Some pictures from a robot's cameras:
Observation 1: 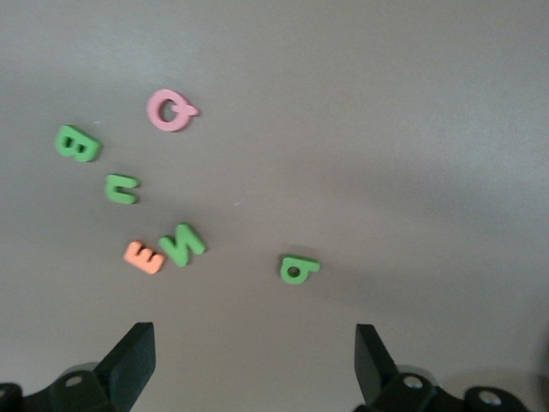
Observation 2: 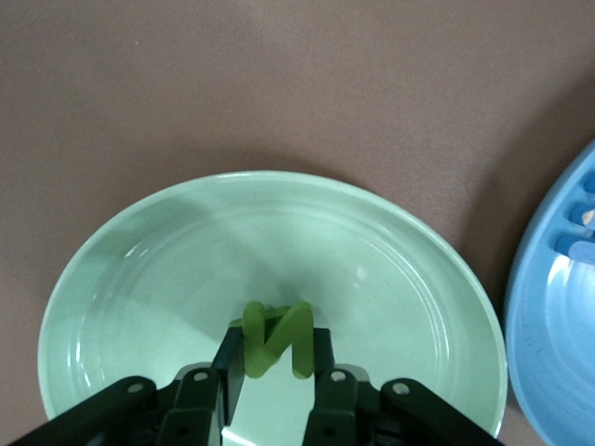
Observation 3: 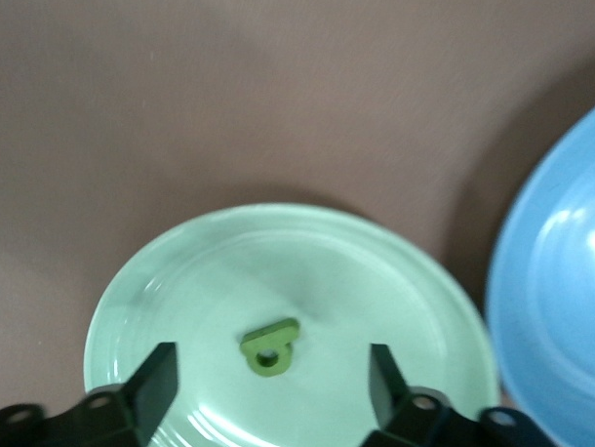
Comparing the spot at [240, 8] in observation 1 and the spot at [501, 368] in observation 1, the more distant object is the spot at [501, 368] in observation 1.
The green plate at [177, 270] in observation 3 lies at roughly 18.7 centimetres from the camera.
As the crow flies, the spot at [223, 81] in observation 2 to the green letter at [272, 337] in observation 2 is 10.3 centimetres.
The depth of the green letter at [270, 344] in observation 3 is 18.9 centimetres.
